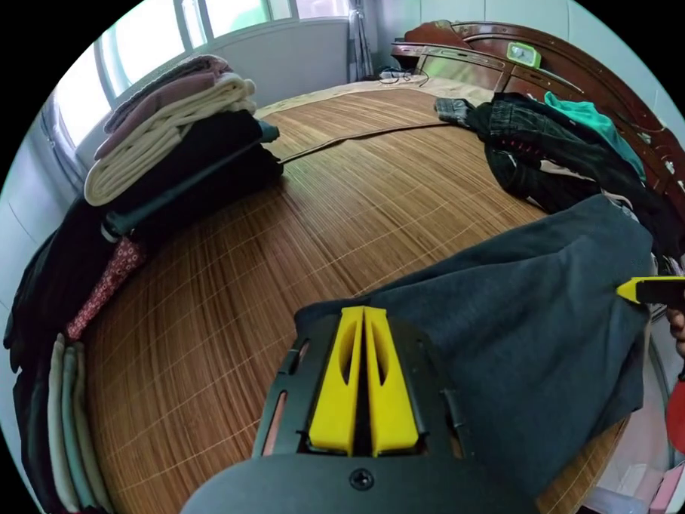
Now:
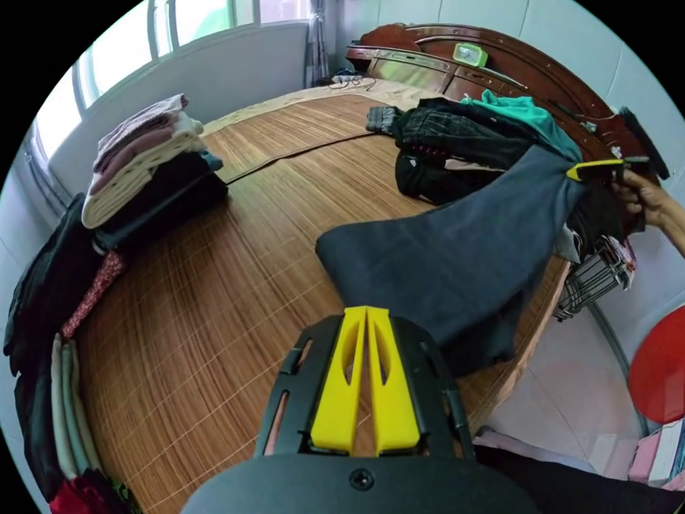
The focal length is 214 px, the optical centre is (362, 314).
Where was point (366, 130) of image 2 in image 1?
[439, 120]
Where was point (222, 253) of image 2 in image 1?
[277, 248]
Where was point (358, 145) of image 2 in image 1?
[437, 133]
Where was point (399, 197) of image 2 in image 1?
[504, 196]
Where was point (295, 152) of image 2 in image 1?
[364, 134]
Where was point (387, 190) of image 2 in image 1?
[489, 186]
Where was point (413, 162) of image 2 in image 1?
[511, 158]
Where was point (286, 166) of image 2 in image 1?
[357, 147]
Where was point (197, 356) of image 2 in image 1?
[237, 405]
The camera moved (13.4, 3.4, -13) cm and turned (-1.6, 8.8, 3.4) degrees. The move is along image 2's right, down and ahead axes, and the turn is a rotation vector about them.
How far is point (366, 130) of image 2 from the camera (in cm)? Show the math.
Same point in image 1: (439, 120)
Lens distortion: too large to triangulate
Depth ≈ 68.9 cm
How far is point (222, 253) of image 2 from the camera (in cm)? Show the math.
Same point in image 1: (277, 248)
Lens distortion: too large to triangulate
Depth ≈ 42.0 cm
